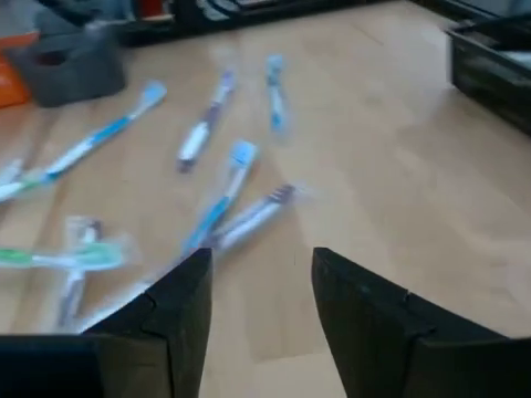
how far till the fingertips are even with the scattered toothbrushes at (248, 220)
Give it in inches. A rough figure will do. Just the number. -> 5
